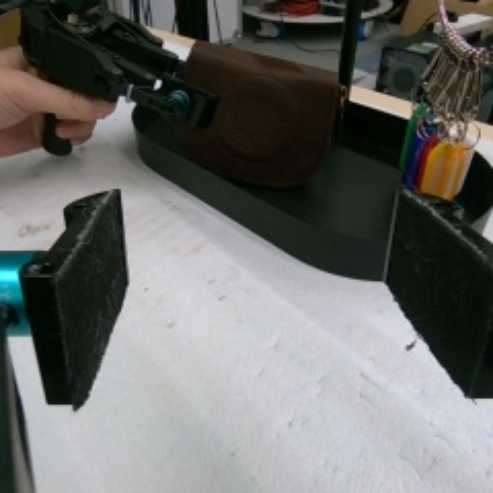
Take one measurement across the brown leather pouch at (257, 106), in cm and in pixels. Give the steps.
Actual span ≈ 8.2 cm
Endpoints: (241, 179), (269, 59)
Span in the image = √((269 − 241)² + (179 − 59)²) = 123 px
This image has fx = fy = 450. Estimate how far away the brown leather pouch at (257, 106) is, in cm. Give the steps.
Depth = focal length × actual span / span in the image = 450 × 8.2 / 123 = 30.0 cm
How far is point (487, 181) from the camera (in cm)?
28.5
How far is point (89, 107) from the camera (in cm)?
29.7
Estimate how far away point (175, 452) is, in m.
0.184
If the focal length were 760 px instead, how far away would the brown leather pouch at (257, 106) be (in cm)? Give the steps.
Depth = focal length × actual span / span in the image = 760 × 8.2 / 123 = 50.7 cm
